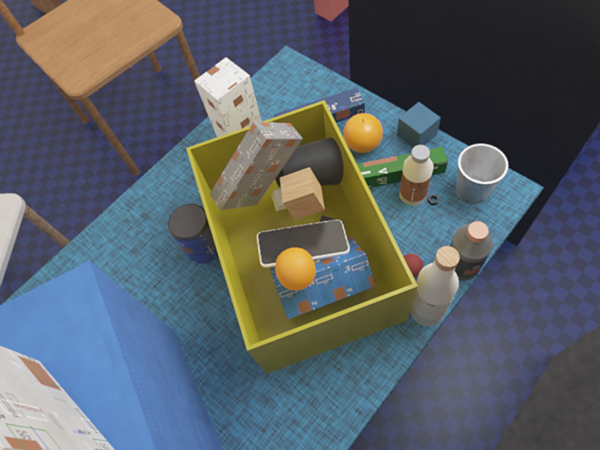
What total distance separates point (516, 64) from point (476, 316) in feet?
2.550

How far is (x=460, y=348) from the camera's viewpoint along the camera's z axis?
150.8 centimetres

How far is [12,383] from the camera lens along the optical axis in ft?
1.460

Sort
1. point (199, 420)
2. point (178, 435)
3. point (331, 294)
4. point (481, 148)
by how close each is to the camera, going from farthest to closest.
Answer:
1. point (481, 148)
2. point (331, 294)
3. point (199, 420)
4. point (178, 435)

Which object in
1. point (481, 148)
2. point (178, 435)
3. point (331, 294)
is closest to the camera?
point (178, 435)

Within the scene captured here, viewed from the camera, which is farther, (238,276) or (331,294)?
(238,276)

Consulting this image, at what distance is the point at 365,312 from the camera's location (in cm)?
74.0

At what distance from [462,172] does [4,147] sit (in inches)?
76.35

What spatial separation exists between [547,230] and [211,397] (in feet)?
4.246

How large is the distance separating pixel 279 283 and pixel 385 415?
2.715ft

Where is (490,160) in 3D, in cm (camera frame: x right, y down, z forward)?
(35.3, -11.9, 92.3)

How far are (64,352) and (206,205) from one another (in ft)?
1.074

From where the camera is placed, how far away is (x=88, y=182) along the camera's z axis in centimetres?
194.1

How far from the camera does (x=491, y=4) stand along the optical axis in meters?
1.045

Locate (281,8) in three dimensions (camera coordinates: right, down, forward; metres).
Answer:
(-0.084, -0.991, 2.284)

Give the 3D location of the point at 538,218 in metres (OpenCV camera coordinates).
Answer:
(0.800, -0.021, 1.676)

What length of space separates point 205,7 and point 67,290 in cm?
206.7

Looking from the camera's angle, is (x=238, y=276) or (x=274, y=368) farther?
(x=238, y=276)

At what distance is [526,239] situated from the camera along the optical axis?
64.79 inches

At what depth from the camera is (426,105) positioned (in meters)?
1.426

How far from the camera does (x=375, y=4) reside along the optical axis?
4.173 ft

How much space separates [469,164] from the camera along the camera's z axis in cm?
94.5
